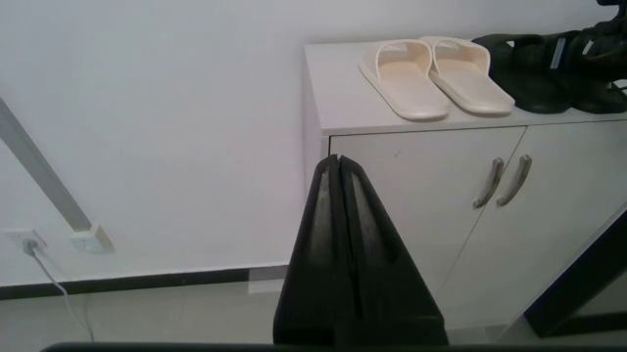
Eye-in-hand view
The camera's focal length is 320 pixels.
i need the depth for the surface at <382, 158>
[mm]
380 mm
Does the surface at <18, 223> appear deeper in the image than the surface at <98, 319>?
No
Can you tell how far the surface at <523, 30> is from the camera, in mm?
598 mm
Is distance camera to the surface at <421, 85> smaller than 500 mm?
Yes
How much distance separates the camera from the surface at <60, 121>, in mm?
596 mm
